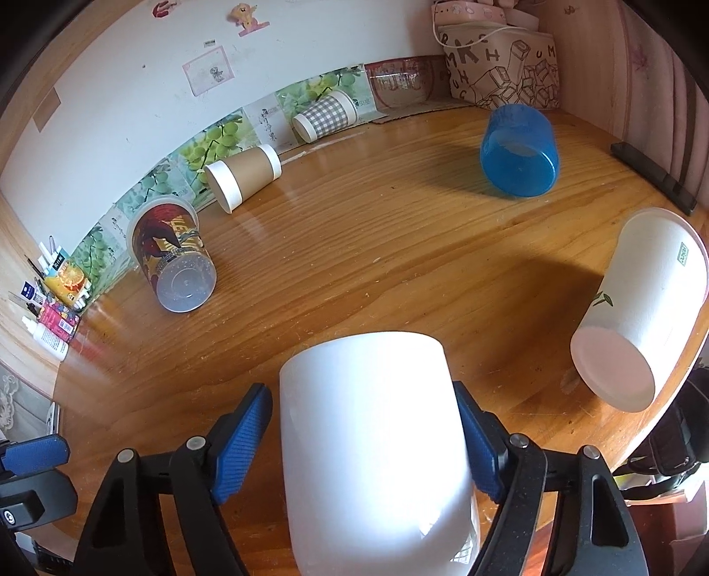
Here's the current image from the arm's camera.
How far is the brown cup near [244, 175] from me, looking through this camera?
27 centimetres
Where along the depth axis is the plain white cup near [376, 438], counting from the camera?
7 centimetres
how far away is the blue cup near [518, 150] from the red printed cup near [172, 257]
26 centimetres
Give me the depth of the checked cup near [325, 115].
32 centimetres
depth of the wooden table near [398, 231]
19 centimetres
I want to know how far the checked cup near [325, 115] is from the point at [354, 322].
34 centimetres
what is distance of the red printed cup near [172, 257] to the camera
17 centimetres
